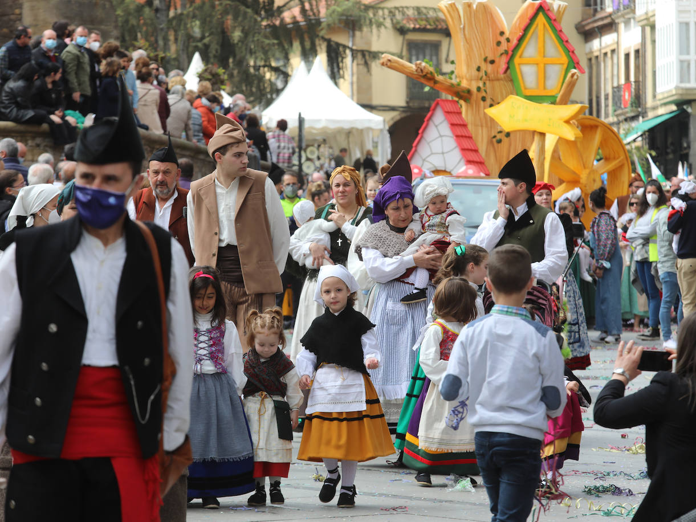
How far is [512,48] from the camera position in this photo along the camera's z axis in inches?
1508

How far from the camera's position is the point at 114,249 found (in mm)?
6659

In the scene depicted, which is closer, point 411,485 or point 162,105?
point 411,485

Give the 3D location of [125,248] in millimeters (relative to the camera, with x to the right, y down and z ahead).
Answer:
(-663, -38, 6666)

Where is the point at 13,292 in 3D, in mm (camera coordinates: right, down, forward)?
(-968, 90, 6460)

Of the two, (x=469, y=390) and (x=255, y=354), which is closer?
(x=469, y=390)

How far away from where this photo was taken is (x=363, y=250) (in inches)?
618

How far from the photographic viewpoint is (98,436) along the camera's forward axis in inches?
250

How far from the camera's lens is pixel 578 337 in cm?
1962

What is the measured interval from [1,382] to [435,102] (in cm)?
3229

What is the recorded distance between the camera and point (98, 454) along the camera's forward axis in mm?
6346

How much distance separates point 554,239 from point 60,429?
8.85 m

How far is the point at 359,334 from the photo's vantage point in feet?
44.0

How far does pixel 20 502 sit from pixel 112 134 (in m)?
1.12

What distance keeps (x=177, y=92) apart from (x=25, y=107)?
642 cm

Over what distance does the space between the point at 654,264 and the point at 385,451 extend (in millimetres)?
17363

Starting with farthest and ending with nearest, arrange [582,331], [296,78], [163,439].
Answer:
[296,78], [582,331], [163,439]

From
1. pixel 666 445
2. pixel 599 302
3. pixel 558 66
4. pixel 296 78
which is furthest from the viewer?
pixel 296 78

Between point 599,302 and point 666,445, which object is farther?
point 599,302

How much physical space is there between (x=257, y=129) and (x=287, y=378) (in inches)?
1067

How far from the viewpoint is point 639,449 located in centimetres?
1621

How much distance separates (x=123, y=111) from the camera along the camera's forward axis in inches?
264

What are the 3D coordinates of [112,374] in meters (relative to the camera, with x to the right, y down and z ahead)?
(-0.68, 0.33, 6.46)
